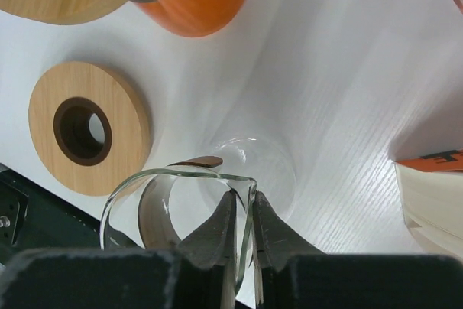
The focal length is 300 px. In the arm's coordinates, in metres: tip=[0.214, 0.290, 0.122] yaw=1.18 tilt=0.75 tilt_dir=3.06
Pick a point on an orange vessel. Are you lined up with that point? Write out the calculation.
Orange vessel: at (194, 7)
Where the gripper would land if lowered straight down: (282, 161)
Error right in the picture ≈ -0.049 m
Error up in the picture ≈ 0.109 m
Picture right, in the arm's axes = (cos(yaw), sin(yaw)) = (cos(1.18), sin(1.18)) = (0.381, 0.925)
Picture up, in the arm's axes = (-sin(yaw), cos(yaw)) = (-0.925, 0.381)
Move = error right × picture right + error up × picture up = -0.049 × (0.381, 0.925) + 0.109 × (-0.925, 0.381) = (-0.119, -0.004) m
Target = tip + move = (0.214, 0.290) + (-0.119, -0.004) = (0.095, 0.286) m
Length of the move = √((-0.119)² + (-0.004)²) = 0.119 m
Lined up (within 0.02 m)? 0.119 ≥ 0.02, so no
